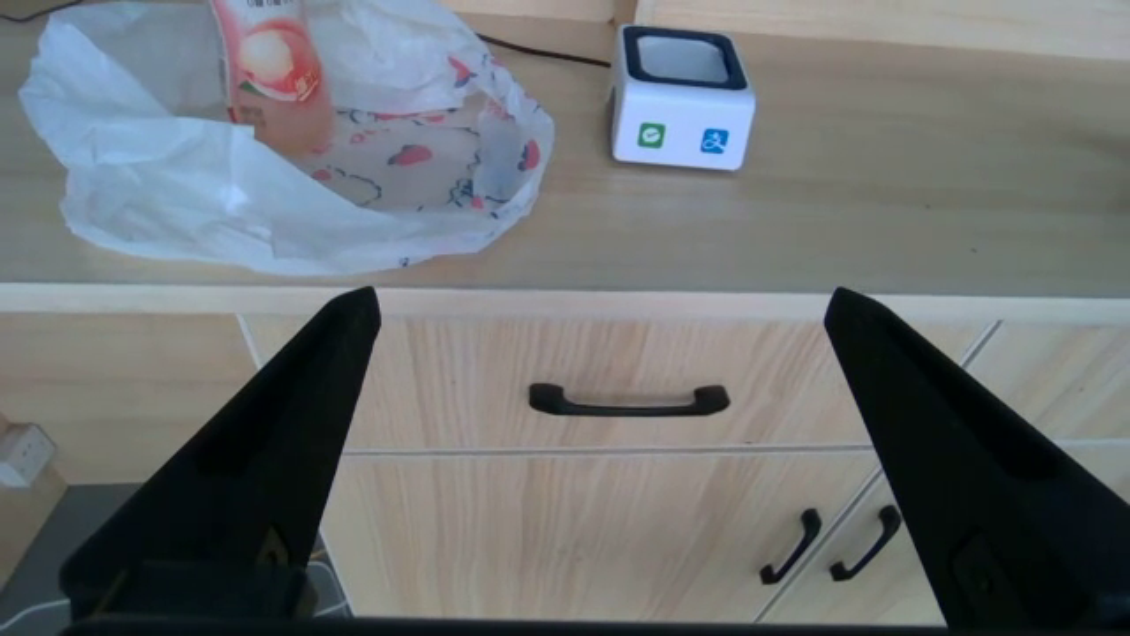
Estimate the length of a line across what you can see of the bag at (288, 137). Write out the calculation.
Real size ≈ 25.5 cm
Endpoints: (41, 137), (555, 137)
Apparent size = 555 - 41 = 514 px
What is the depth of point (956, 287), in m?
0.353
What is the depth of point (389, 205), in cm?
35.8
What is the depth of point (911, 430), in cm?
9.9
